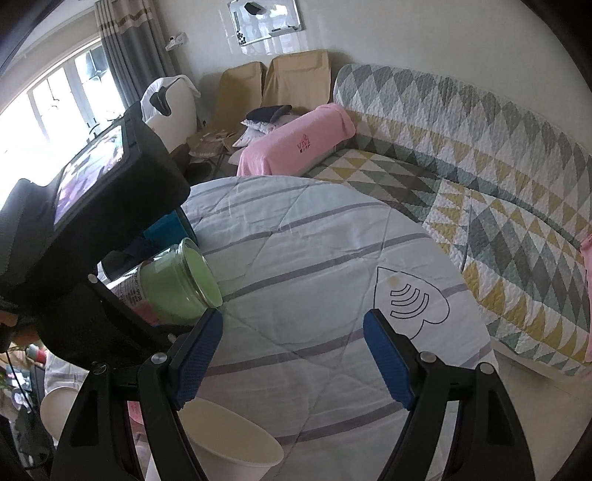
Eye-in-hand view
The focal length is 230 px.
Which is closest to the camera between point [388, 195] and point [195, 216]? Tell me briefly. -> It looks like point [195, 216] is nearer.
table visible? Return a boolean. -> True
